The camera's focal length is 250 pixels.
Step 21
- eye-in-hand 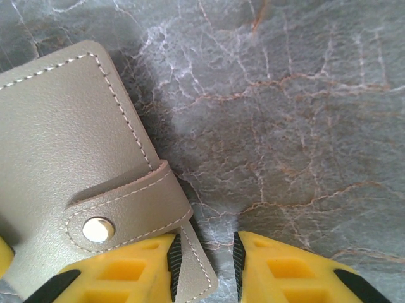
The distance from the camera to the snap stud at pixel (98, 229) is 78 mm.
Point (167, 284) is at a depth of 73 mm.
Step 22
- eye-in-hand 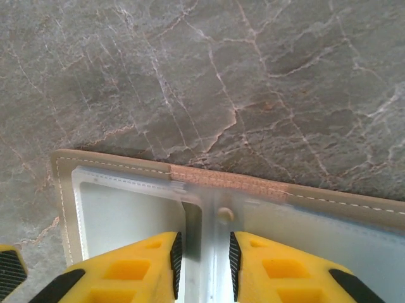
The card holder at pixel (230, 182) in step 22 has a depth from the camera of 88 mm.
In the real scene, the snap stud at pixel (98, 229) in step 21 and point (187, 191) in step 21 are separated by 32 mm, point to point.
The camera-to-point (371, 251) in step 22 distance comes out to 76 mm.
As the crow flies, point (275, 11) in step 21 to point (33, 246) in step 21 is 106 mm.
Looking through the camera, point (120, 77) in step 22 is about 95 mm away.
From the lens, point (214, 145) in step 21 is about 82 mm away.
